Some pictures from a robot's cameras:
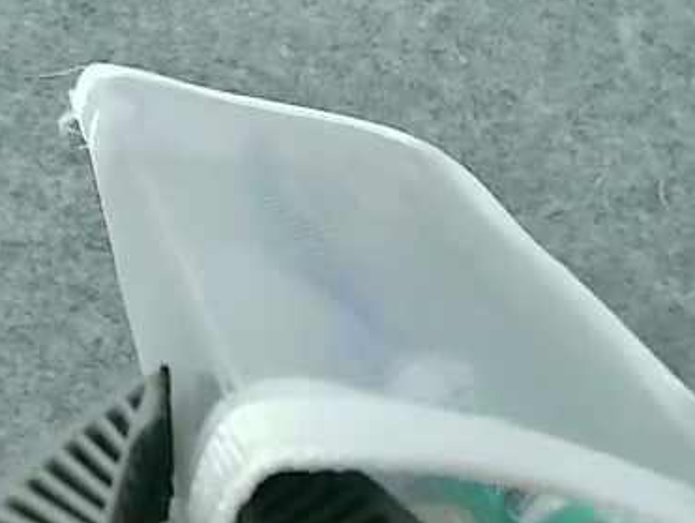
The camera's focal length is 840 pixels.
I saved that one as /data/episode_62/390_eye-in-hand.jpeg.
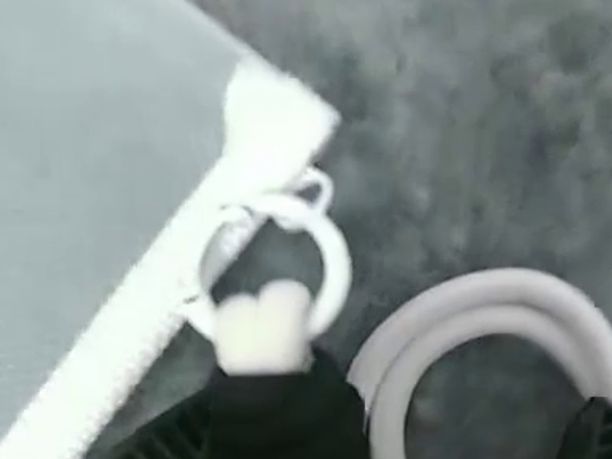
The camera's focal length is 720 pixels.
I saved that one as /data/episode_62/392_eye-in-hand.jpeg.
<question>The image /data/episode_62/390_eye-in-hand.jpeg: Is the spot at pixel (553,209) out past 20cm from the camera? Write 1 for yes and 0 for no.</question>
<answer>1</answer>
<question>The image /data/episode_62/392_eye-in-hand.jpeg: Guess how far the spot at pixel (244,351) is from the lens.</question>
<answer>The spot at pixel (244,351) sits about 10.6cm away.</answer>
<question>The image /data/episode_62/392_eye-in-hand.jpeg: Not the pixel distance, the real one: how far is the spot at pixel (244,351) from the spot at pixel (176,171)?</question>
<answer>Best guess: 4.5cm.</answer>
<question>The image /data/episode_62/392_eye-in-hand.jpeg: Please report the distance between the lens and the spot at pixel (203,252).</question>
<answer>12.7cm or so.</answer>
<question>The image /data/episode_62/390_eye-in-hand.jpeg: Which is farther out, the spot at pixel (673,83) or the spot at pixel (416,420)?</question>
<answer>It would be the spot at pixel (673,83).</answer>
